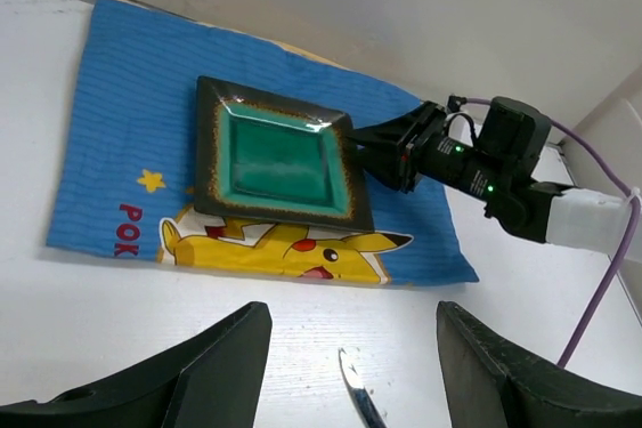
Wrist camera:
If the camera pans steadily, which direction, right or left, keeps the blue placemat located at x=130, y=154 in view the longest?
left
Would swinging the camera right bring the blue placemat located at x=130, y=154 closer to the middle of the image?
no
